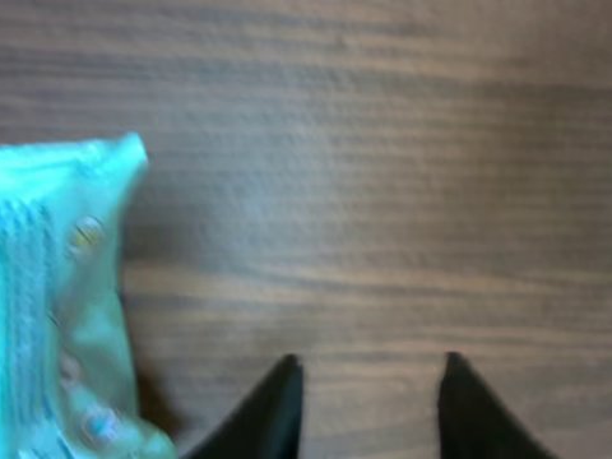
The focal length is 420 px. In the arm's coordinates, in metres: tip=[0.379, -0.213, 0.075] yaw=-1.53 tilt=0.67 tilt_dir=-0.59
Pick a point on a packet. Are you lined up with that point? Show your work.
Packet: pixel (46, 402)
Where the gripper would land if lowered straight down: (277, 325)
Gap right in the image ≈ -0.071 m
Gap up in the image ≈ -0.013 m
Image right, in the arm's axes = (cos(yaw), sin(yaw)) = (cos(-1.53), sin(-1.53)) = (0.041, -0.999)
Image up, in the arm's axes = (-sin(yaw), cos(yaw)) = (0.999, 0.041)
Move = gap right · image right + gap up · image up = -0.071 · (0.041, -0.999) + (-0.013) · (0.999, 0.041) = (-0.016, 0.070) m
Goal = tip + move = (0.379, -0.213) + (-0.016, 0.070) = (0.363, -0.143) m
Length of the move = √((-0.016)² + 0.070²) = 0.072 m
Lined up (within 0.02 m)? 0.072 ≥ 0.02, so no
